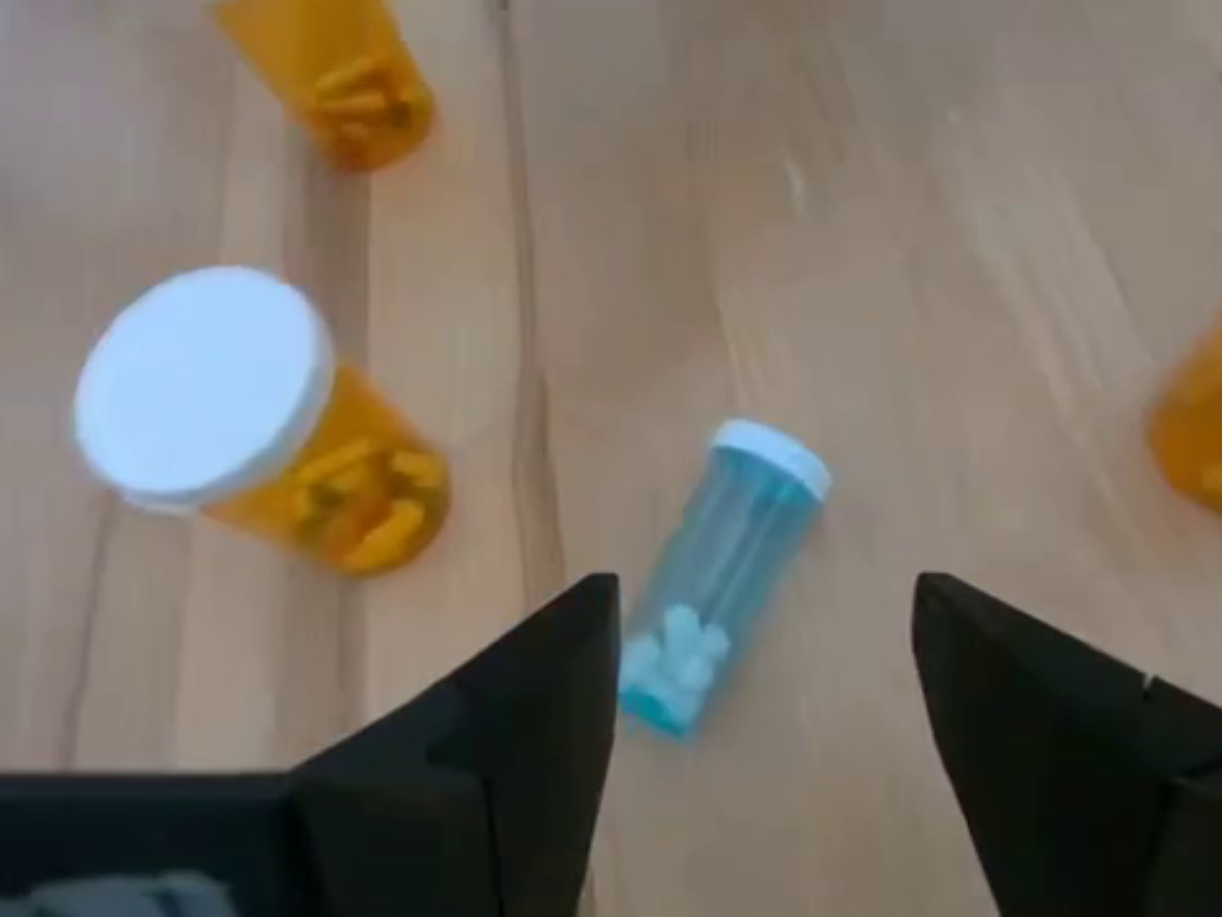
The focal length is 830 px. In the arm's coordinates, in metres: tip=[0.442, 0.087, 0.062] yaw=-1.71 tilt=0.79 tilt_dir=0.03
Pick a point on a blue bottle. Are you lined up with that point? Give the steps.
Blue bottle: at (765, 485)
Where the gripper would land, going straight down: (791, 684)
Offset right in the picture ≈ -0.002 m
Offset up in the picture ≈ 0.035 m
Picture right, in the arm's axes = (cos(yaw), sin(yaw)) = (cos(-1.71), sin(-1.71)) = (-0.139, -0.990)
Picture up, in the arm's axes = (-sin(yaw), cos(yaw)) = (0.990, -0.139)
Move = offset right * picture right + offset up * picture up = -0.002 * (-0.139, -0.990) + 0.035 * (0.990, -0.139) = (0.035, -0.003) m
New position = tip + move = (0.442, 0.087) + (0.035, -0.003) = (0.477, 0.084) m
Distance to move = sqrt(0.035^2 + (-0.003)^2) = 0.035 m
Lined up (within 0.02 m)? 0.035 >= 0.02, so no
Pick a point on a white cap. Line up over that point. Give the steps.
White cap: at (204, 385)
Where the gripper would land, going straight down: (791, 684)
Offset right in the picture ≈ -0.093 m
Offset up in the picture ≈ 0.041 m
Picture right, in the arm's axes = (cos(yaw), sin(yaw)) = (cos(-1.71), sin(-1.71)) = (-0.139, -0.990)
Picture up, in the arm's axes = (-sin(yaw), cos(yaw)) = (0.990, -0.139)
Move = offset right * picture right + offset up * picture up = -0.093 * (-0.139, -0.990) + 0.041 * (0.990, -0.139) = (0.054, 0.086) m
New position = tip + move = (0.442, 0.087) + (0.054, 0.086) = (0.496, 0.173) m
Distance to move = sqrt(0.054^2 + 0.086^2) = 0.102 m
Lined up before moving (within 0.02 m)? 0.102 >= 0.02, so no
